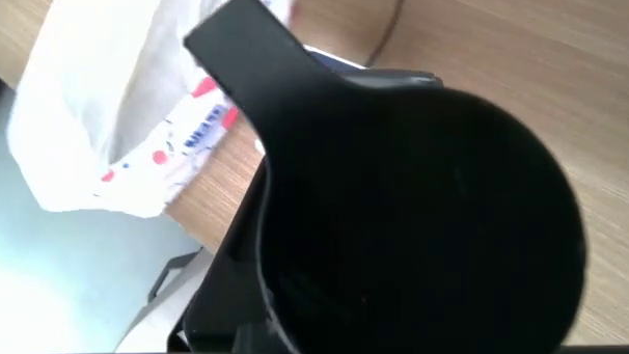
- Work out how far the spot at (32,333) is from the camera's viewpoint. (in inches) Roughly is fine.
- Around 46 inches
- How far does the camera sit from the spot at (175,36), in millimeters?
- Around 398 millimeters
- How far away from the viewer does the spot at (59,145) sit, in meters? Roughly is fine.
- Around 0.36 meters
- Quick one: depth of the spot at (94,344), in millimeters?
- Around 1114 millimeters
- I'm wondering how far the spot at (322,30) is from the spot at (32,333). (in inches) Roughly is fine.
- Around 57 inches
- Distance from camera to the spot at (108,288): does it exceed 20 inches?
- Yes
